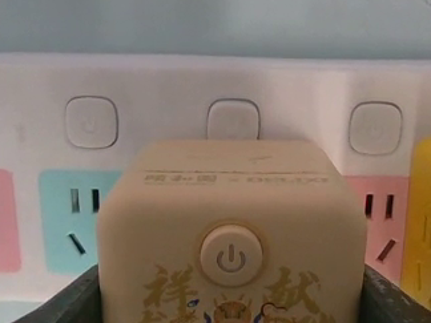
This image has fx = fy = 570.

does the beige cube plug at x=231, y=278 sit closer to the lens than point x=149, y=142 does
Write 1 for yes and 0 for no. 1
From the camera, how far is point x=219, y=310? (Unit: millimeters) 117 mm
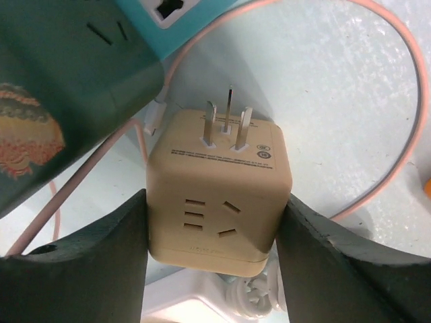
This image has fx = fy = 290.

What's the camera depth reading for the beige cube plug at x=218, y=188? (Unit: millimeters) 107 mm
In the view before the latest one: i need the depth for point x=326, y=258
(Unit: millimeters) 114 mm
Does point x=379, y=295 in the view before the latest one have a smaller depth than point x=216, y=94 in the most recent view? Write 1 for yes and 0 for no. 1
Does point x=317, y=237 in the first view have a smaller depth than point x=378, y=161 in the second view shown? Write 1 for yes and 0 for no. 1
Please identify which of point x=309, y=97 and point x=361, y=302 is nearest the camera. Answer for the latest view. point x=361, y=302
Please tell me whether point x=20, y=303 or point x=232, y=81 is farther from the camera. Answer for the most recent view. point x=232, y=81
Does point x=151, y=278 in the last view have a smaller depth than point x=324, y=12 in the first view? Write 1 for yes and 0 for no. 0
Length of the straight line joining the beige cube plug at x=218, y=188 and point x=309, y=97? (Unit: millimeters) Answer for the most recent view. 71 mm
